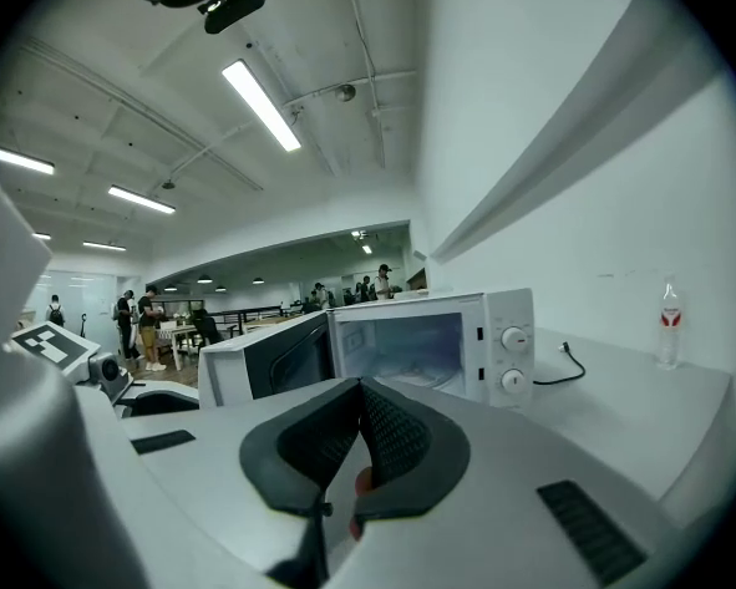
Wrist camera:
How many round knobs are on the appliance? Two knobs.
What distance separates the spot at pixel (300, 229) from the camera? 2.99 m
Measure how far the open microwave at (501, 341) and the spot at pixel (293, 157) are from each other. 3.40 m
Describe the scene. A gripper with dark, textured fingers is in front of a white microwave with its door open, in a bright white room. A clear bottle with a red and white label stands on the white surface to the right, near a black cable. People and tables are visible in the background on the left, under long ceiling lights.
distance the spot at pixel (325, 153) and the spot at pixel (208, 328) 3.23 m
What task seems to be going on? The gripper seems to be working with the microwave, perhaps putting something in or opening or closing its door.
